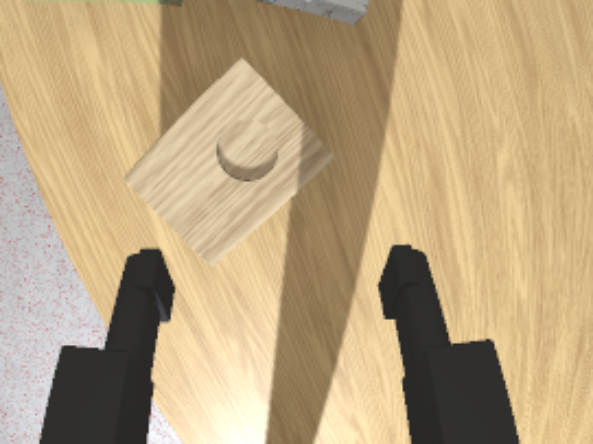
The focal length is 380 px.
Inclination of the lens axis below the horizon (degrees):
72
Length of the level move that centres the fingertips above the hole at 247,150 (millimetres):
35
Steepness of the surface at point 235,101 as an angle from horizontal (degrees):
0
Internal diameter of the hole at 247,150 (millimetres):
33
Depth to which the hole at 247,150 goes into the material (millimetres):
4
